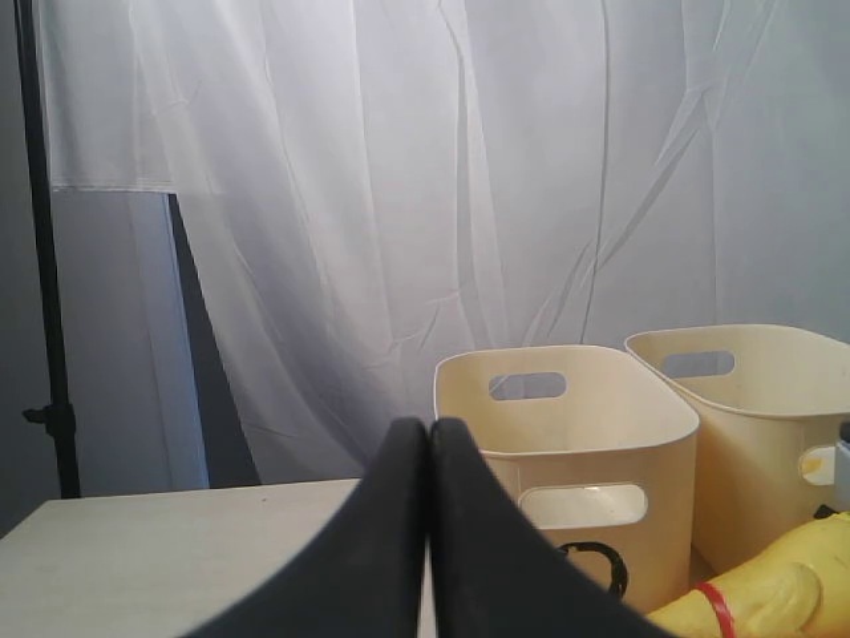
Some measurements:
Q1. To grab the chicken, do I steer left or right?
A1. right

